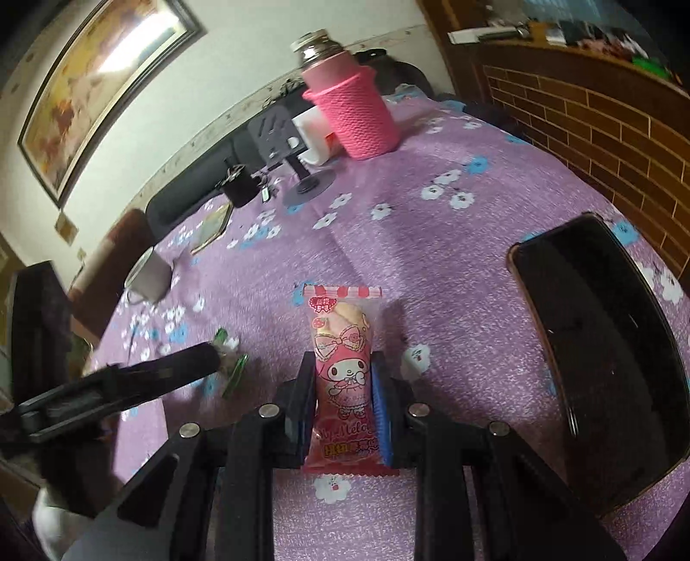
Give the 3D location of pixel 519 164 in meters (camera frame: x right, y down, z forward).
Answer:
(0.154, -0.110, 0.177)

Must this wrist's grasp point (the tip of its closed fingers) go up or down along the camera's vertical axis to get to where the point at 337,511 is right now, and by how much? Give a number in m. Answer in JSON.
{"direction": "down", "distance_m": 0.078}

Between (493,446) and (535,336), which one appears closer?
(493,446)

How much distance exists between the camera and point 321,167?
14.51 inches

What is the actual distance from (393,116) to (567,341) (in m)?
0.424

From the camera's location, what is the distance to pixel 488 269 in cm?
15.0

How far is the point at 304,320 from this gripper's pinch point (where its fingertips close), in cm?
7.4

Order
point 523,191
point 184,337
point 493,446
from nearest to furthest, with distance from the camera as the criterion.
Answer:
point 493,446
point 523,191
point 184,337

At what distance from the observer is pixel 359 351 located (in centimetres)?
11.5

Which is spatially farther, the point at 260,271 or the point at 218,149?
the point at 218,149

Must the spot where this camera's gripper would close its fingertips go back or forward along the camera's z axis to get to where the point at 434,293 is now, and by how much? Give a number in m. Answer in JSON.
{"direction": "forward", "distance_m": 0.027}

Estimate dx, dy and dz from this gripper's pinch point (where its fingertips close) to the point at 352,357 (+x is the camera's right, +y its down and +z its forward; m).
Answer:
(0.003, -0.007, -0.015)

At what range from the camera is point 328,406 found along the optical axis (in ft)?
0.341

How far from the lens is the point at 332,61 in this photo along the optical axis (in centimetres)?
21.7

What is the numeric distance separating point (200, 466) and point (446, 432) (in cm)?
7.2

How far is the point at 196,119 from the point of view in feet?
3.965

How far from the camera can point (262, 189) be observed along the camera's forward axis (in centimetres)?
42.1

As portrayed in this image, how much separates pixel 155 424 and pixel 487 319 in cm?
31.2

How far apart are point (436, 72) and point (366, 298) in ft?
5.379

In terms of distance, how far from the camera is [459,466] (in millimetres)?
52

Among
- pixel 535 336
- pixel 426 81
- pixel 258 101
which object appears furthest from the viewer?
pixel 258 101

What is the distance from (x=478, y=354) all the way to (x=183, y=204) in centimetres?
170.1

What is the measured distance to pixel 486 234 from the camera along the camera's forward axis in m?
0.163

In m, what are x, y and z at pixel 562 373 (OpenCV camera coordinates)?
(0.103, 0.040, 0.089)

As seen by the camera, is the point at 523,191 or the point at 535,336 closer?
the point at 535,336

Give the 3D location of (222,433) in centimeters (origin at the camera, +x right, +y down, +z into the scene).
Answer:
(-3.8, 4.6, 6.9)

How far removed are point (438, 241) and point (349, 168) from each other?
0.201 m
